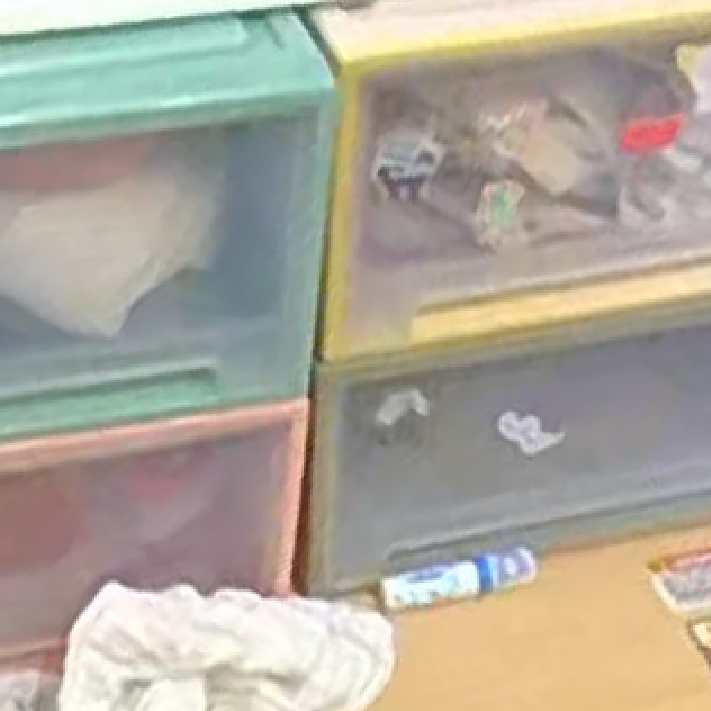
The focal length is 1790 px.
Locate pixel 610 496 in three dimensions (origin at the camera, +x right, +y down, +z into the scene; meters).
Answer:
(0.108, 0.060, 0.760)

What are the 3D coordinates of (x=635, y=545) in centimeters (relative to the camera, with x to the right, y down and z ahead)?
(12.0, 8.2, 77.1)

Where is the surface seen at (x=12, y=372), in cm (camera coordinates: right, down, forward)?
(-11.6, 0.6, 60.0)

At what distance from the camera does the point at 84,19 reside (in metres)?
0.577

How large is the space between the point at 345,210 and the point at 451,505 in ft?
0.555

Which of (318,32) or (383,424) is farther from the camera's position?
(383,424)

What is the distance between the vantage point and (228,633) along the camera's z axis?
0.647 meters

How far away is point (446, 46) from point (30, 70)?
0.446 ft

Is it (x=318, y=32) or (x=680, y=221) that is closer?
(x=318, y=32)

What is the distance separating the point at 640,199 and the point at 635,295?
1.59 inches

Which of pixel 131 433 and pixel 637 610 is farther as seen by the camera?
pixel 637 610

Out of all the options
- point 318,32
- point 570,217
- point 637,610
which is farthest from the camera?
point 637,610

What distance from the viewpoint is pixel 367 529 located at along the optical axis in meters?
0.720

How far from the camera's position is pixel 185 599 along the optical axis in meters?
0.663

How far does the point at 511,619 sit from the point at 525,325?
0.135 metres

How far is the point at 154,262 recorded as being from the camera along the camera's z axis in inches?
23.93

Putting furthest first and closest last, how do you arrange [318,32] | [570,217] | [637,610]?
[637,610] > [570,217] > [318,32]

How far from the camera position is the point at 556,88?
2.123ft

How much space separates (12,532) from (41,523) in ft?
0.039

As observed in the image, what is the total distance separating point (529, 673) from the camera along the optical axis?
28.59 inches

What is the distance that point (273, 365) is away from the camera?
62.5 centimetres

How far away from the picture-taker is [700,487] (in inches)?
30.51

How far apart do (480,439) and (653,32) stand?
182 millimetres
